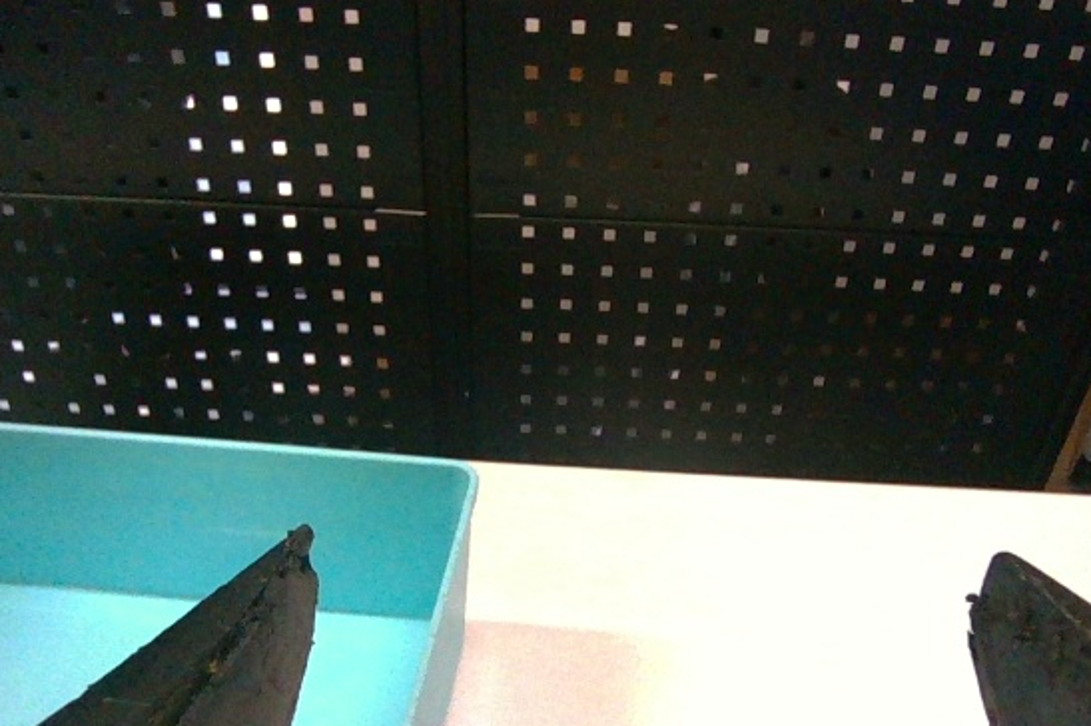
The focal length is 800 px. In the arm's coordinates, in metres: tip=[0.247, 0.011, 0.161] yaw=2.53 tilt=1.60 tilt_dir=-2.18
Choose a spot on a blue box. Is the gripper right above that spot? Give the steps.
Blue box: pixel (10, 619)
Going straight down, the gripper lands: below the image
Error right in the image ≈ -0.290 m
Error up in the image ≈ 0.215 m
Image right, in the arm's axes = (cos(yaw), sin(yaw)) = (cos(2.53), sin(2.53)) = (-0.819, 0.574)
Image up, in the arm's axes = (-sin(yaw), cos(yaw)) = (-0.574, -0.819)
Move = error right × image right + error up × image up = -0.290 × (-0.819, 0.574) + 0.215 × (-0.574, -0.819) = (0.114, -0.343) m
Goal = tip + move = (0.247, 0.011) + (0.114, -0.343) = (0.361, -0.332) m
Distance to move = √(0.114² + (-0.343)²) = 0.361 m
Lined up (within 0.02 m)? 0.361 ≥ 0.02, so no
